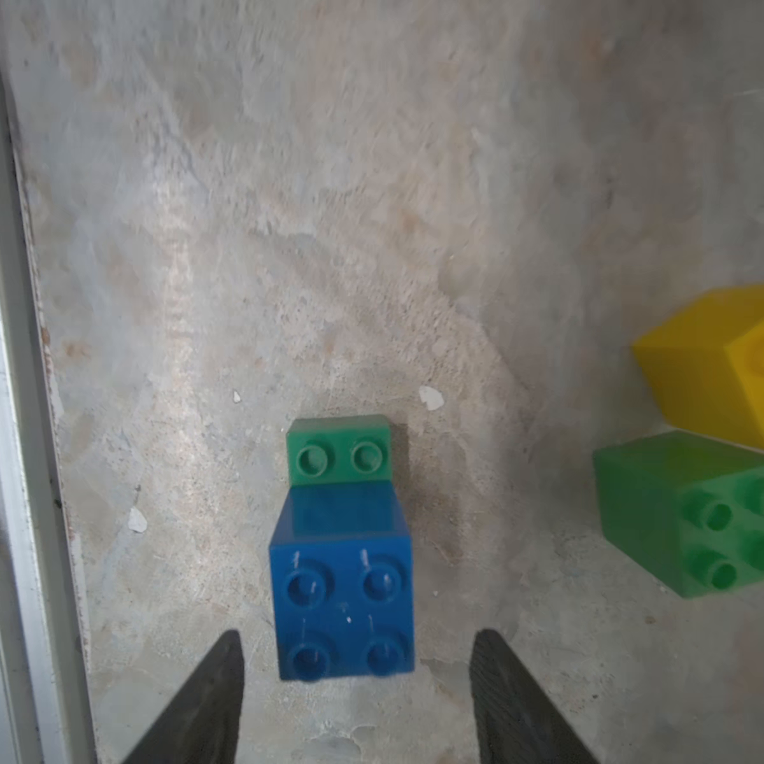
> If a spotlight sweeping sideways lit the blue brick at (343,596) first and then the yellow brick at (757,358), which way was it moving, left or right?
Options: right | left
right
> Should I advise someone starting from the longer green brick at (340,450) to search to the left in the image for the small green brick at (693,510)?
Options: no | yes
no
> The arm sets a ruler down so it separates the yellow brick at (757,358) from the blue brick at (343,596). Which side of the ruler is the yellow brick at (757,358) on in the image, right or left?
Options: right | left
right
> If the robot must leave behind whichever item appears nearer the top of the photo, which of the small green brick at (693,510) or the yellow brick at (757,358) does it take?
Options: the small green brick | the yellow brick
the small green brick
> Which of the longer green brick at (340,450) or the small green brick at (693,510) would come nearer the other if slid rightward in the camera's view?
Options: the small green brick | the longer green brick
the longer green brick
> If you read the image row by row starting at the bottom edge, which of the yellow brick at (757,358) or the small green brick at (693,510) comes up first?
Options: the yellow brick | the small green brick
the small green brick
